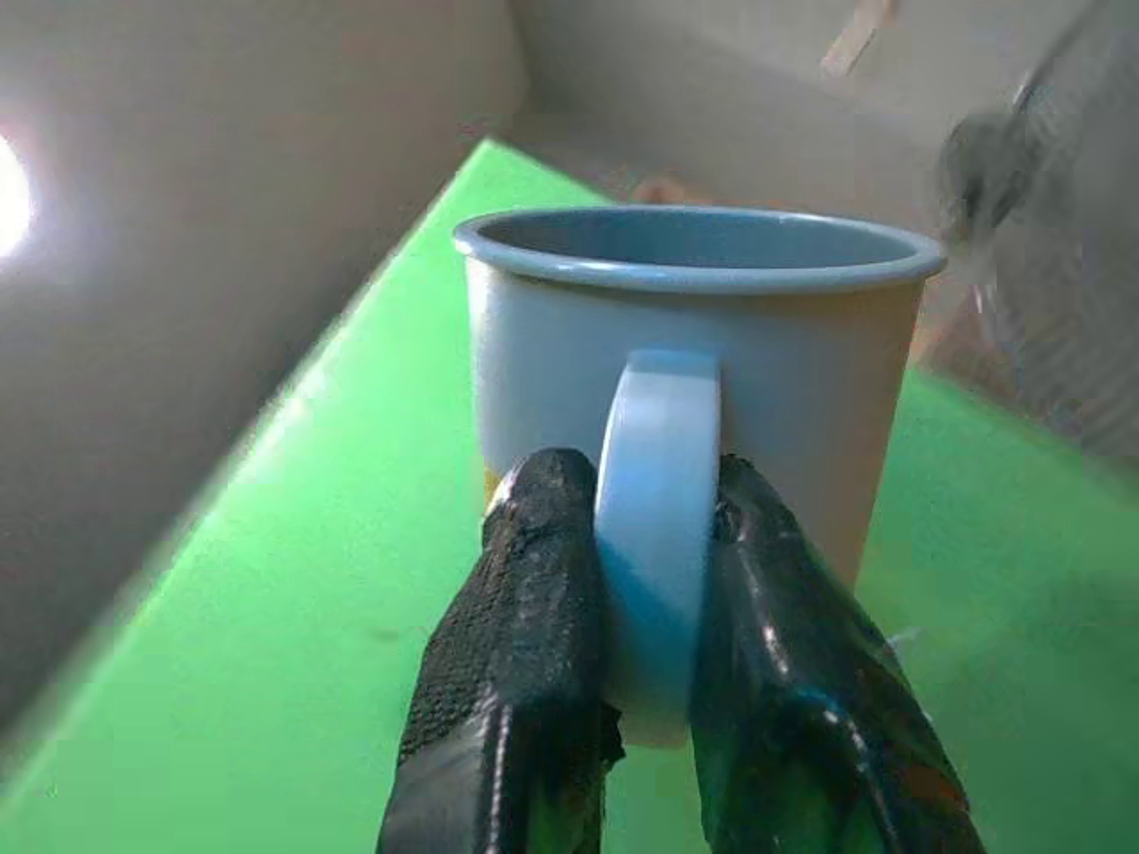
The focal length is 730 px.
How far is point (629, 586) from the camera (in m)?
0.07
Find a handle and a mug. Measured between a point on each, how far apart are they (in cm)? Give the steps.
Handle: pixel (659, 475), depth ≈ 7.5 cm
Mug: pixel (654, 338), depth ≈ 9.5 cm
Difference across the image ≈ 1.7 cm
Depth difference = 9.5 − 7.5 = 2.0 cm
Distance = √(difference across the image² + depth difference²) = √(1.7² + 2.0²) = 2.6 cm
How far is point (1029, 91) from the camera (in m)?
0.49
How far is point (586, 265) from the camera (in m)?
0.09
